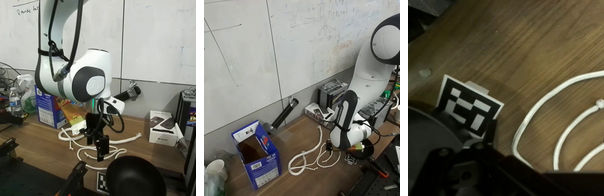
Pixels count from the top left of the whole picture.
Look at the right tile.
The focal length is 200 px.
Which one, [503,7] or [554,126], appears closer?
[503,7]

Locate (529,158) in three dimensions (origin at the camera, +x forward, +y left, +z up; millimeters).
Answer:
(255, -30, -78)

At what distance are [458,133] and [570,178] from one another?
0.409ft

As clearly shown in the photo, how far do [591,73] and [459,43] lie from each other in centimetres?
15.2

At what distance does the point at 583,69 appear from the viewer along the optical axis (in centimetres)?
22.3

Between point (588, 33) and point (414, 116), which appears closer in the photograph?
point (588, 33)

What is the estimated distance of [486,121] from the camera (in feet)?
0.742

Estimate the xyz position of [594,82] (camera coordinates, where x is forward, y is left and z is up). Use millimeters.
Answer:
(226, -102, 18)

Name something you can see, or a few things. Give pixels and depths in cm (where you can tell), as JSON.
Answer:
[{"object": "ropes", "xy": [580, 118]}, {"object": "black-and-white square tag", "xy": [471, 109], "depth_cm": 22.0}]

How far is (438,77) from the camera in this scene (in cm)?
23.5

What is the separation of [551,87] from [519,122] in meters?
0.058

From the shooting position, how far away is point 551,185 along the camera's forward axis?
2.98 inches

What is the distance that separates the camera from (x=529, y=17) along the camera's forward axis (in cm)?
21.3

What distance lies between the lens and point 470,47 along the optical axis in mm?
224

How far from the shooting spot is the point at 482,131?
236mm

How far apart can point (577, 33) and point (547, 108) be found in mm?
91

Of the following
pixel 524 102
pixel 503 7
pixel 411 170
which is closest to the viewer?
pixel 503 7

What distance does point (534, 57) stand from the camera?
0.223m
